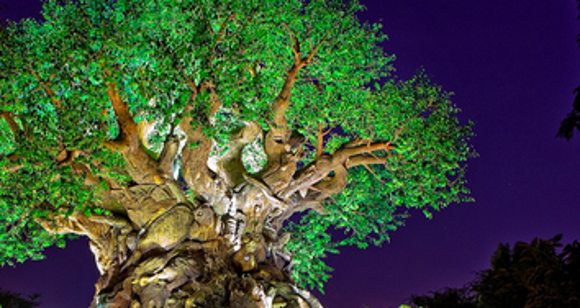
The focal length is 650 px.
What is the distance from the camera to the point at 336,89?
1740 cm

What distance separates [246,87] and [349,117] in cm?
337

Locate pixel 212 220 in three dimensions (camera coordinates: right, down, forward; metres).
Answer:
(-1.99, 1.69, 16.36)

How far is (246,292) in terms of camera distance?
52.0ft

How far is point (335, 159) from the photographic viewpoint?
56.3 feet

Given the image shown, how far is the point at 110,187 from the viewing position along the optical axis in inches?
630

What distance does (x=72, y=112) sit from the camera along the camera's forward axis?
45.5ft

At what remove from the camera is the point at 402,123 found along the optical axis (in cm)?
1695

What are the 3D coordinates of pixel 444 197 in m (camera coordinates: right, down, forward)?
(3.93, 1.14, 17.72)

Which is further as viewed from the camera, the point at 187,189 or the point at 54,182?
the point at 187,189

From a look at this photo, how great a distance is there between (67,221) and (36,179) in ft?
10.4

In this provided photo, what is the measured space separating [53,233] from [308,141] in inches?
292

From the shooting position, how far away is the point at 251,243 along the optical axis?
16626 millimetres

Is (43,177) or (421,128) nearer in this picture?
(43,177)

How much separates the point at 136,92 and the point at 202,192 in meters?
3.43

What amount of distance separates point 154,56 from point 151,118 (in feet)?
4.86

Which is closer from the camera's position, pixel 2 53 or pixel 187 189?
pixel 2 53

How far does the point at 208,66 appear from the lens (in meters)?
14.7

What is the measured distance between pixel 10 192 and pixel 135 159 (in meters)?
3.12

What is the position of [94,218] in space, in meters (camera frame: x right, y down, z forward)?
(-4.96, 1.64, 15.85)

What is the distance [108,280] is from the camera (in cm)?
1607
